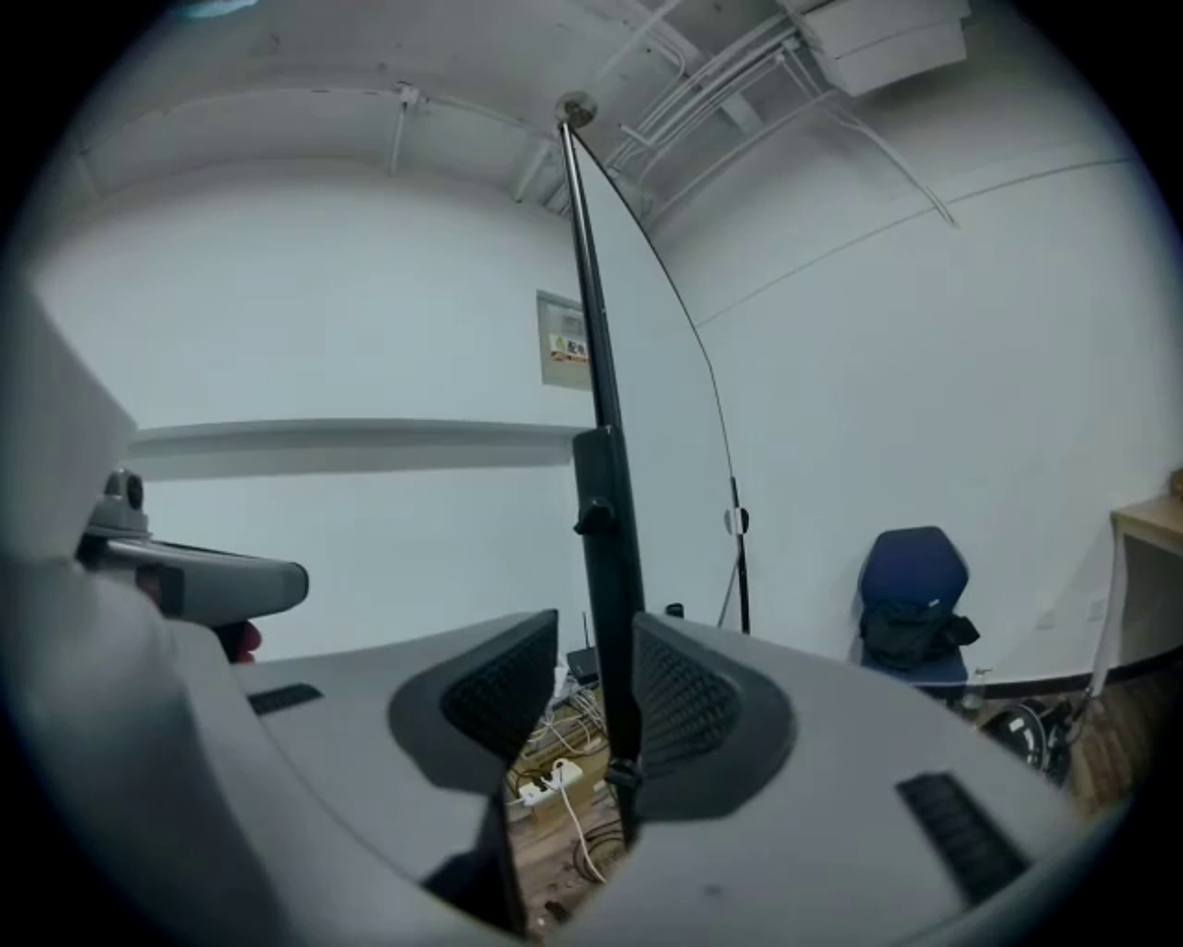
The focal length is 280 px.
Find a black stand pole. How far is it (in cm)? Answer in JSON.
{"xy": [605, 524], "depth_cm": 14.0}
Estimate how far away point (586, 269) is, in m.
0.18
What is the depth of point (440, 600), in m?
0.96
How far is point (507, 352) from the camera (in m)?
1.13
